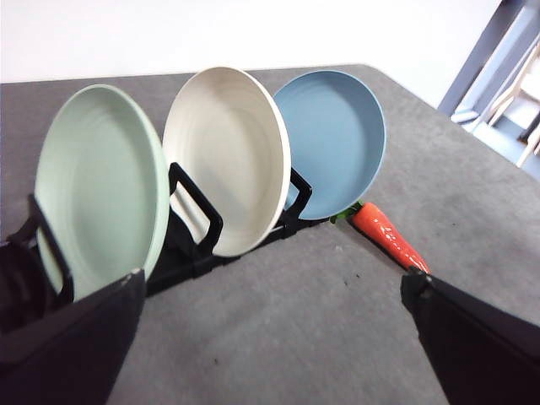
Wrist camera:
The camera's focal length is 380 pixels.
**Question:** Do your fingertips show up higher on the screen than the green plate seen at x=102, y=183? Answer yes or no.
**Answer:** No.

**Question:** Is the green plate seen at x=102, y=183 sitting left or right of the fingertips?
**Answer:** Left.

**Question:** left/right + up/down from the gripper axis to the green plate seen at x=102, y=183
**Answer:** Left by 17.0 cm, then down by 4.2 cm.

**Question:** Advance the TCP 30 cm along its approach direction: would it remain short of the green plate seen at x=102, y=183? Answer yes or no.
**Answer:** No.

